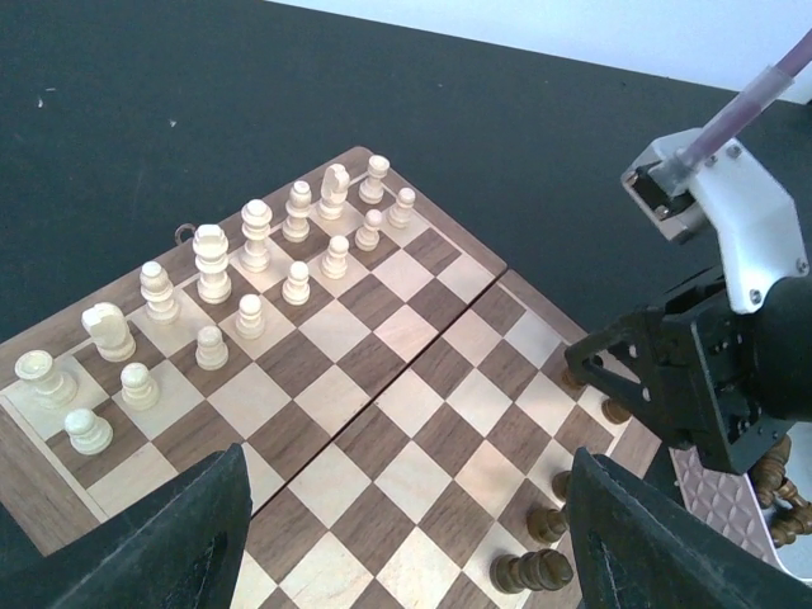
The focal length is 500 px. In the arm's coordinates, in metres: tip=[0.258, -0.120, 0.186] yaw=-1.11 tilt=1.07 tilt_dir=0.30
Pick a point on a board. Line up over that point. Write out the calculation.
Board: at (292, 386)
Where the gripper would land: (313, 570)
Gap right in the picture: about -0.021 m
Gap up in the picture: about 0.085 m
Picture right, in the arm's axes = (cos(yaw), sin(yaw)) = (cos(-1.11), sin(-1.11)) = (0.445, -0.896)
Picture up, in the arm's axes = (-sin(yaw), cos(yaw)) = (0.896, 0.445)
Move = gap right * picture right + gap up * picture up = -0.021 * (0.445, -0.896) + 0.085 * (0.896, 0.445) = (0.067, 0.057) m
Goal = tip + move = (0.258, -0.120) + (0.067, 0.057) = (0.325, -0.063) m
Length of the move = sqrt(0.067^2 + 0.057^2) = 0.088 m
Already lined up (within 0.02 m)? 0.088 >= 0.02, so no
